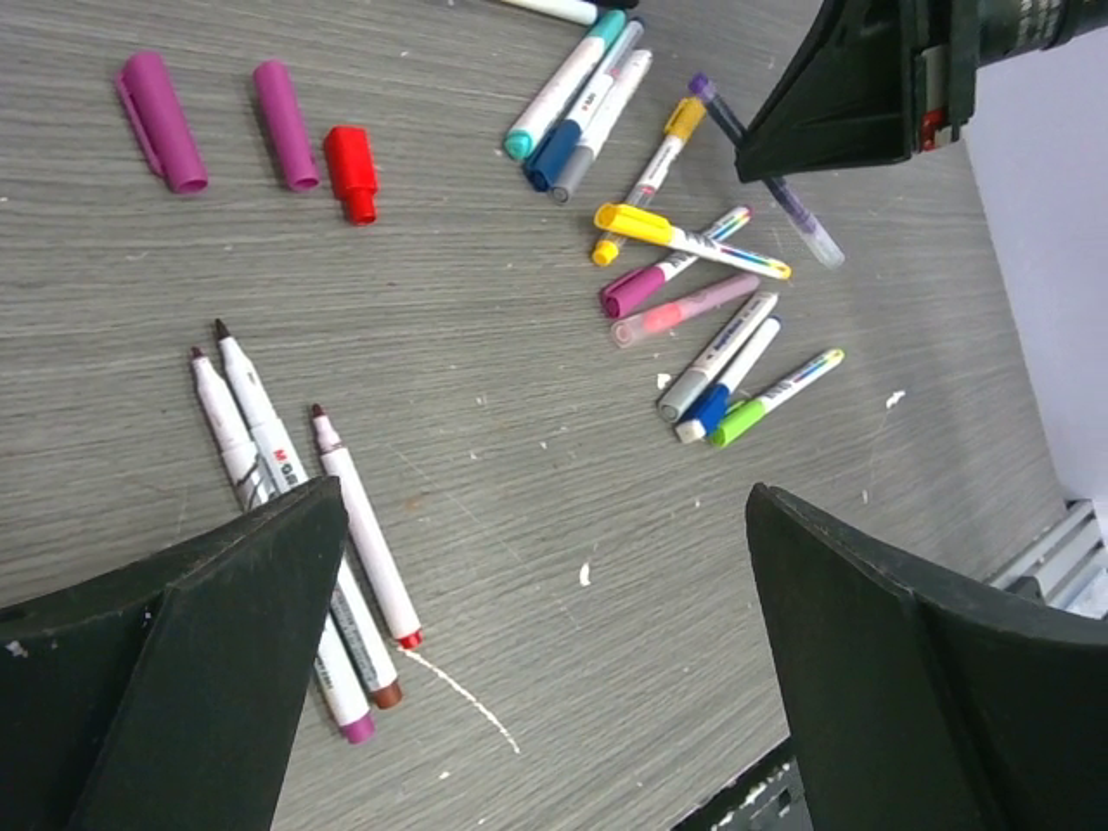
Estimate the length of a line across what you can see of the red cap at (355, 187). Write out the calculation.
Actual size: about 3.5 cm
Edge pixels: (342, 125), (363, 223)
Apparent size = sqrt((363 - 342)^2 + (223 - 125)^2) = 100 px
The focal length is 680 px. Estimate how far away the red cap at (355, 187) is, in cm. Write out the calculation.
Depth = focal length * actual size / apparent size = 680 * 3.5 / 100 = 23.8 cm
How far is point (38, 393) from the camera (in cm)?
18.4
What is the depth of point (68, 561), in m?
0.181
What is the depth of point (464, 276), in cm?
27.6
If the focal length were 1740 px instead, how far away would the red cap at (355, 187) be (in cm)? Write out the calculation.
Depth = focal length * actual size / apparent size = 1740 * 3.5 / 100 = 60.9 cm
